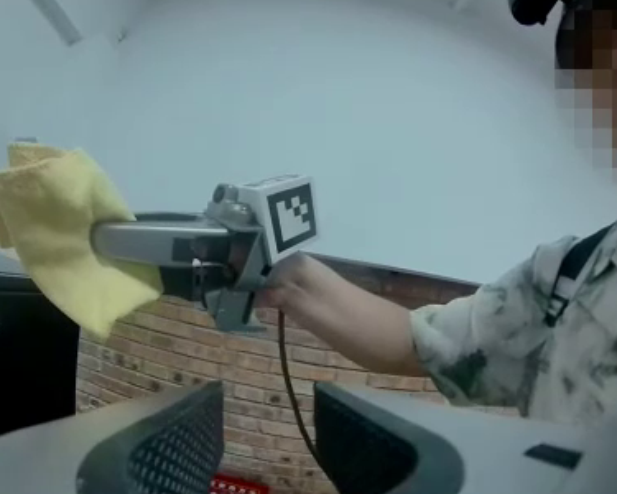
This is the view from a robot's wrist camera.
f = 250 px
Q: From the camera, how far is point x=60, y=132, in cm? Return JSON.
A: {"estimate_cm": 65.7}
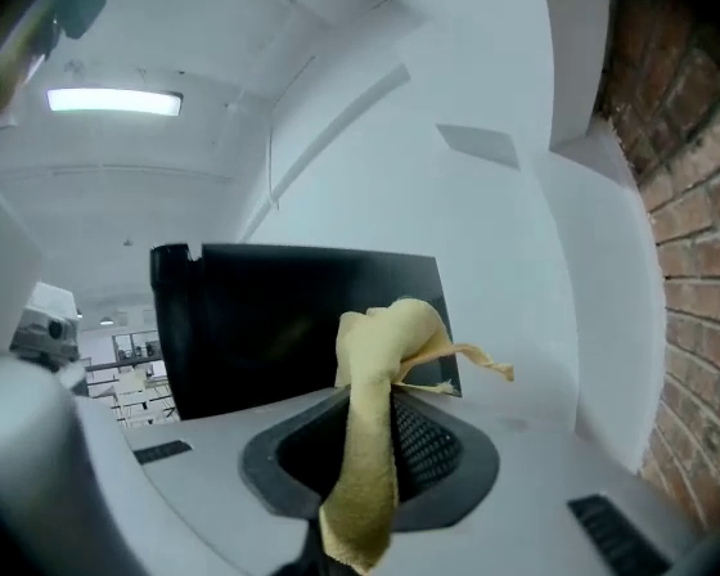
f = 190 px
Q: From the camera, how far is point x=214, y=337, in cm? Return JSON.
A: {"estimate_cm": 11.8}
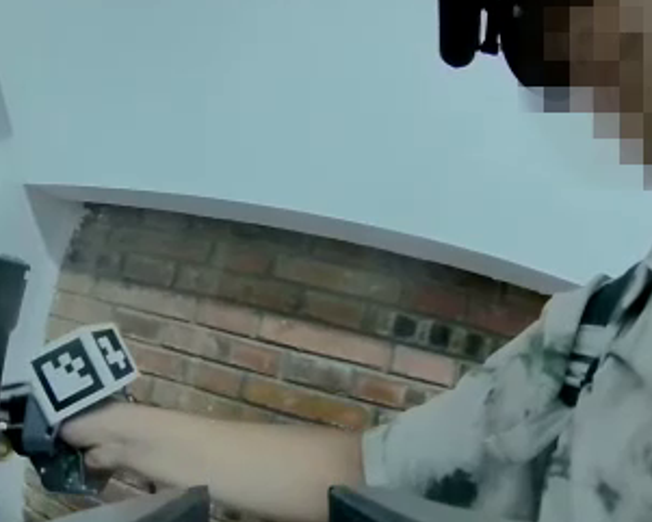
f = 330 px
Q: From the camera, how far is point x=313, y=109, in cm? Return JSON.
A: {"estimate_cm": 51.2}
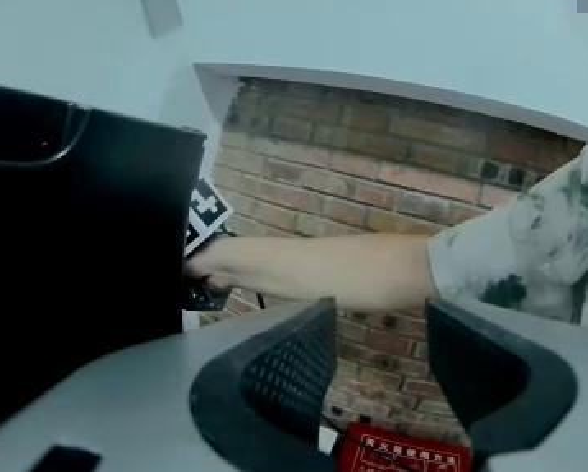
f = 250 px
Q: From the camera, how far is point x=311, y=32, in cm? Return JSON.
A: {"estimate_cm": 39.8}
